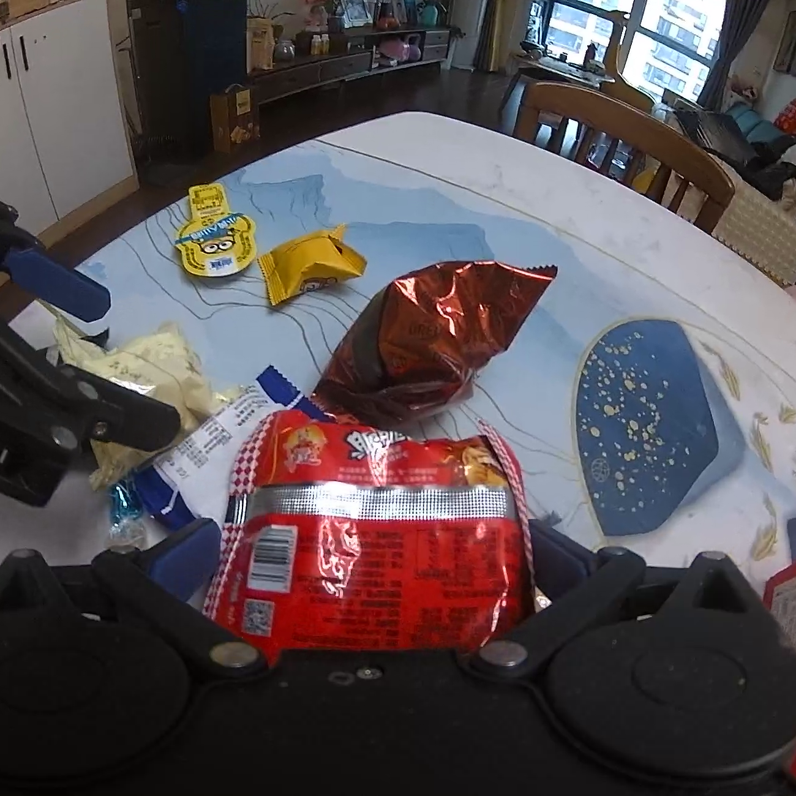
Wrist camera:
Prompt: I need the length of the packet @ 313,261. Give it in centimetres.
Response: approximately 5.3cm

